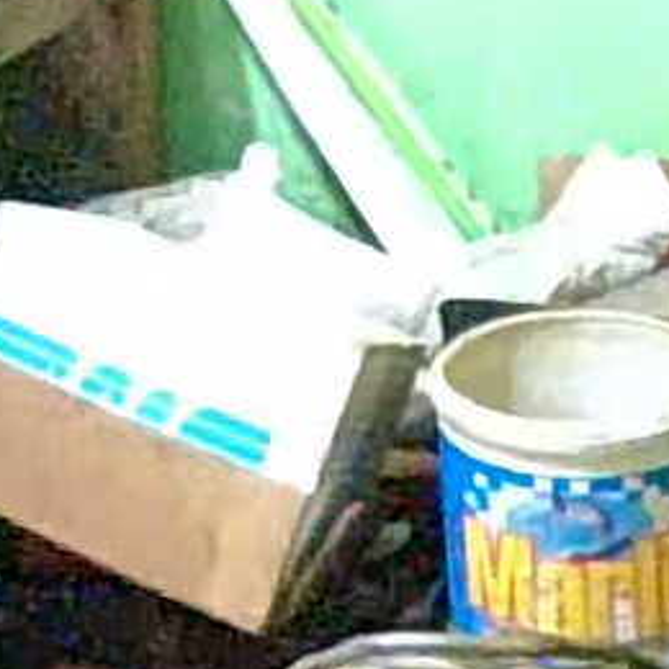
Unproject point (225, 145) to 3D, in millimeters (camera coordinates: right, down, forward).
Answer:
(-101, -176, 1507)

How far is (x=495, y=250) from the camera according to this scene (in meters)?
1.327

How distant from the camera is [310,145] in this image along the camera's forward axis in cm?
143.8

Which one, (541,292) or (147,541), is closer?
(147,541)

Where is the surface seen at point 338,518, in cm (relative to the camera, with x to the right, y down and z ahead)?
(0.2, 11.5, 104.1)

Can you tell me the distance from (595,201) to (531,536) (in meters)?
0.490

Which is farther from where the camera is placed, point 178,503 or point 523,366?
point 523,366

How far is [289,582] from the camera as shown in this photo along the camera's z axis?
1.016 m

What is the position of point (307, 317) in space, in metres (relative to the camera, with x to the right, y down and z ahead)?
(-0.021, -0.013, 1.249)

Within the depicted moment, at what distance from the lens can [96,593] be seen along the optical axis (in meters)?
1.158

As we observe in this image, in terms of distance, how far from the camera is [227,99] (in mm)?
1491

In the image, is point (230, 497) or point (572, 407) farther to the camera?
point (572, 407)

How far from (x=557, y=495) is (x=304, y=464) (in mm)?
151

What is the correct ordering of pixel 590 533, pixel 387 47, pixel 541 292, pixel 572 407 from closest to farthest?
pixel 590 533
pixel 572 407
pixel 541 292
pixel 387 47

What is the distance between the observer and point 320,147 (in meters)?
1.386

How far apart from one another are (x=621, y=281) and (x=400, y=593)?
0.364 meters

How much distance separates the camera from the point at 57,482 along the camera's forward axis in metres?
1.025

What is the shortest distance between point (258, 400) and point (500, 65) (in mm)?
530

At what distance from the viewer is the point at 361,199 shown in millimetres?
1400

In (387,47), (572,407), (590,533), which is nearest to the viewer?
(590,533)

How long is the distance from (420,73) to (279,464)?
0.567 metres

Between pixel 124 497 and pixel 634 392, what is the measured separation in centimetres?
34.4

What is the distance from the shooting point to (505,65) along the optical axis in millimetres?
1451
